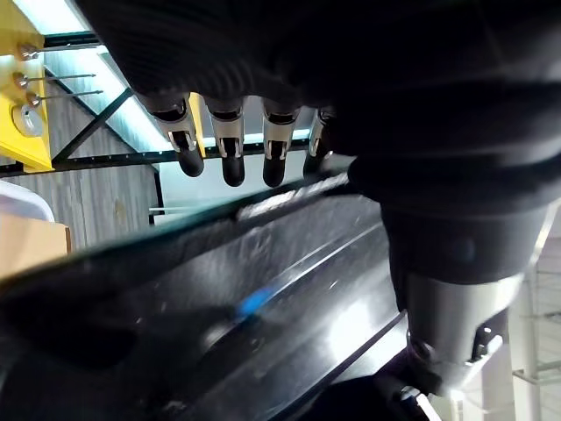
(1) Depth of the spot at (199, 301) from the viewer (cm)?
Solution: About 10.2 centimeters
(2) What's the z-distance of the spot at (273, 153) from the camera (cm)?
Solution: About 14.4 centimeters
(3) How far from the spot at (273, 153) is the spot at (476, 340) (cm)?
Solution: About 11.8 centimeters
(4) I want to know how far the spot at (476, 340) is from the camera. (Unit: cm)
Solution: About 9.2 centimeters
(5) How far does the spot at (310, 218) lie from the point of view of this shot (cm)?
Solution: About 14.4 centimeters
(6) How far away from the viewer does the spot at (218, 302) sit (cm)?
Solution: About 10.7 centimeters
